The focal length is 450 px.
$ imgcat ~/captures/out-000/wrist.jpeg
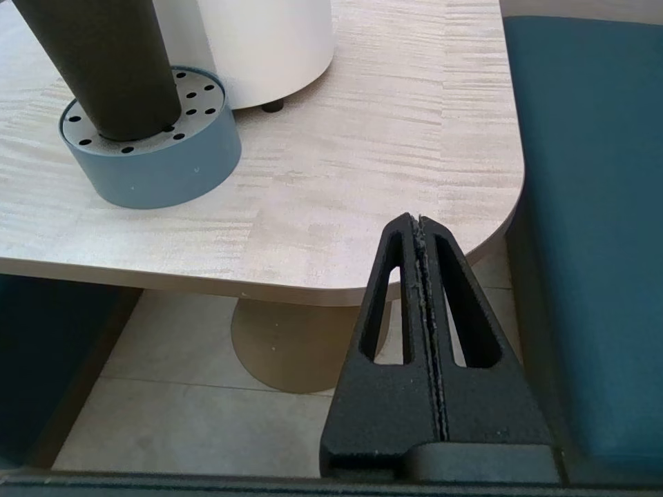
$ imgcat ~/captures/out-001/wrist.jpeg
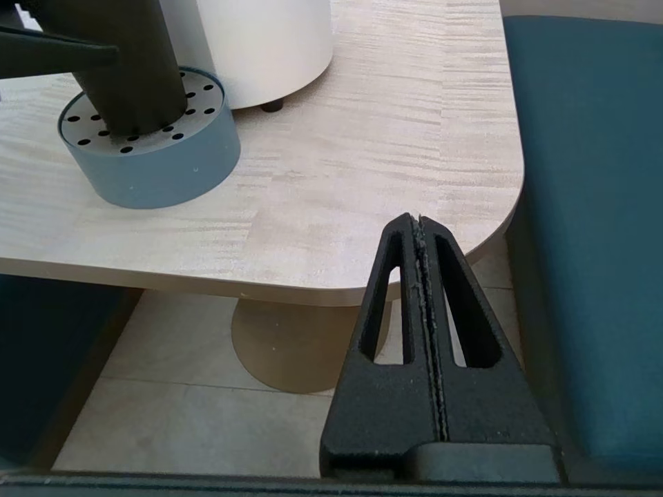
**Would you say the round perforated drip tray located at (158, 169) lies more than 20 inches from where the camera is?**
No

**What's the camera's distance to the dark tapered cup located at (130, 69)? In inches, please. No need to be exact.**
The dark tapered cup located at (130, 69) lies at roughly 12 inches from the camera.

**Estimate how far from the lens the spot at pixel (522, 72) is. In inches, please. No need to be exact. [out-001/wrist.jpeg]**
The spot at pixel (522, 72) has a depth from the camera of 39 inches.

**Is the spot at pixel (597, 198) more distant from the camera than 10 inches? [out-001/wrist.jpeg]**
Yes

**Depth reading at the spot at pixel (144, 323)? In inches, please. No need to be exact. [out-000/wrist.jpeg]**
Looking through the camera, the spot at pixel (144, 323) is about 49 inches away.

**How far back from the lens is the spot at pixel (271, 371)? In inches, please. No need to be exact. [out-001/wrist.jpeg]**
Along the camera's viewing axis, the spot at pixel (271, 371) is 44 inches out.

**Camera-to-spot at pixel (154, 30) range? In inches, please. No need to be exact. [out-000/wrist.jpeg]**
Looking through the camera, the spot at pixel (154, 30) is about 12 inches away.

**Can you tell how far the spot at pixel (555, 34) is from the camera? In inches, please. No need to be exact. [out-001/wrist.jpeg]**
The spot at pixel (555, 34) is at a depth of 44 inches.

